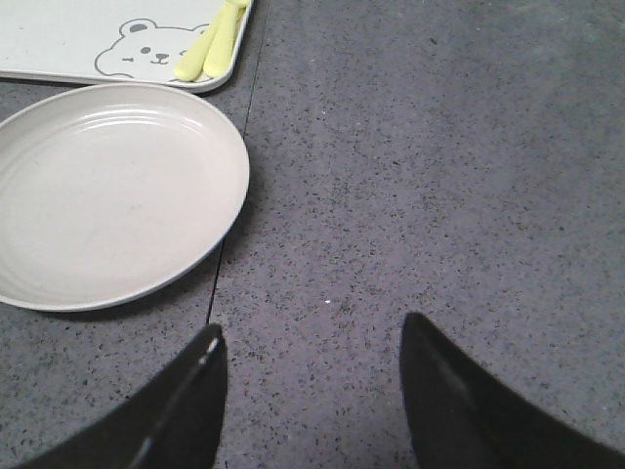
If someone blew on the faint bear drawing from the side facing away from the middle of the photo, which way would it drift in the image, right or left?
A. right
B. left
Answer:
A.
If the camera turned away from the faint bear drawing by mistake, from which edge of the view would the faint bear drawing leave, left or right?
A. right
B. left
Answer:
B.
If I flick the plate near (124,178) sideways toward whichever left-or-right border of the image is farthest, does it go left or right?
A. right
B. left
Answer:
A.
